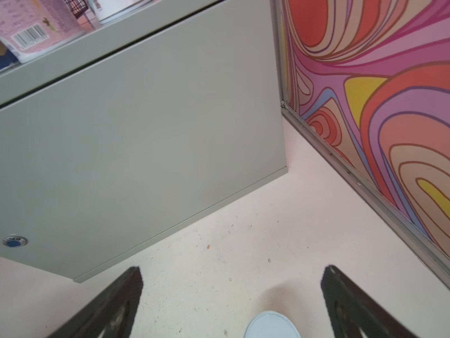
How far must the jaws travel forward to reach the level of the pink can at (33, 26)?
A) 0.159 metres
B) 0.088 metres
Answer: A
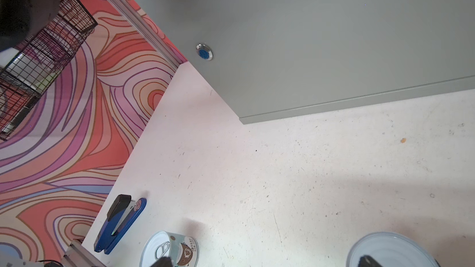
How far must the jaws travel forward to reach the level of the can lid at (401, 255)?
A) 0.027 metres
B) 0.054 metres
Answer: B
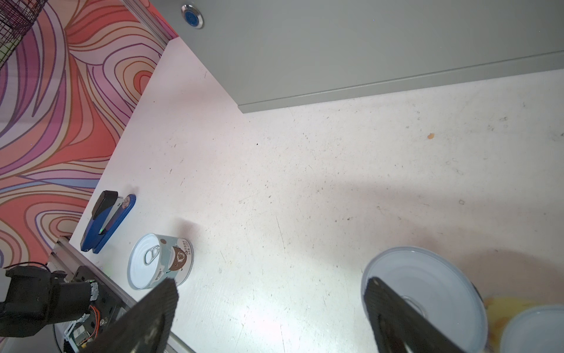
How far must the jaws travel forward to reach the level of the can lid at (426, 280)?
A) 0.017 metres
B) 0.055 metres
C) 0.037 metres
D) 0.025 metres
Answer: C
